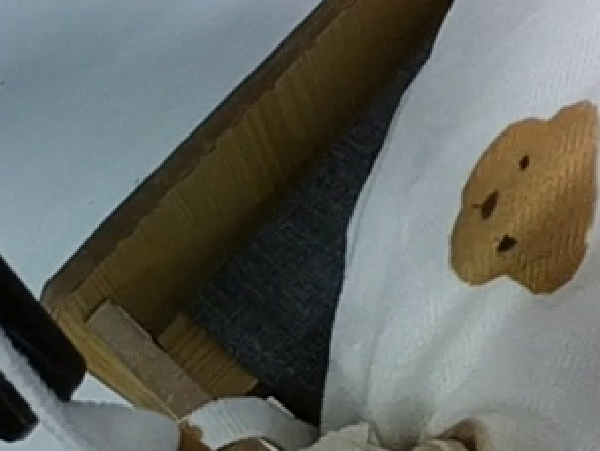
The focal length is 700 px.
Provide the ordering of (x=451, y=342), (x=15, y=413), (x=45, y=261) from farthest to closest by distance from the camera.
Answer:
1. (x=45, y=261)
2. (x=451, y=342)
3. (x=15, y=413)

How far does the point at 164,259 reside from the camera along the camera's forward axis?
0.18m

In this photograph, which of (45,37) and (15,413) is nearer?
(15,413)

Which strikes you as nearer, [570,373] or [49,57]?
[570,373]

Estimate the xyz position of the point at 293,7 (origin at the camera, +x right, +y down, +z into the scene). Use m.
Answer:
(-0.001, -0.120, 0.370)

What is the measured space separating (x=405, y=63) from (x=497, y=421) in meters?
0.13

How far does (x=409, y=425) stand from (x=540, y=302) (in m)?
0.04

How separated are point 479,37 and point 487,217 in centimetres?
5.0

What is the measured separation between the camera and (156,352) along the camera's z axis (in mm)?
165

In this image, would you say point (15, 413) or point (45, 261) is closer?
point (15, 413)

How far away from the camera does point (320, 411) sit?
0.564 ft

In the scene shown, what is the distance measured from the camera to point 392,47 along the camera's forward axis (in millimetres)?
217

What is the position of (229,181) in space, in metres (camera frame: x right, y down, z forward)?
(-0.019, -0.012, 0.189)

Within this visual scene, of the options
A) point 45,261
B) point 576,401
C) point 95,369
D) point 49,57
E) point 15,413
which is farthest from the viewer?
point 49,57

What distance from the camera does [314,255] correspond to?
18.9 centimetres

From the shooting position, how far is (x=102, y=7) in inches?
16.36

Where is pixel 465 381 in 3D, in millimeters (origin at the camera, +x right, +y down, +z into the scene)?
(34, 32, 138)

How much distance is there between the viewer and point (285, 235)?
19.4 centimetres

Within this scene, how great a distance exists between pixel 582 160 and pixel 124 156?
26.4 cm

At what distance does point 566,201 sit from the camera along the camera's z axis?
0.388ft

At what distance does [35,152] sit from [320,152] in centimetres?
21.3

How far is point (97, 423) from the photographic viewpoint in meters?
0.08

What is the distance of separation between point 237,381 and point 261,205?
53mm
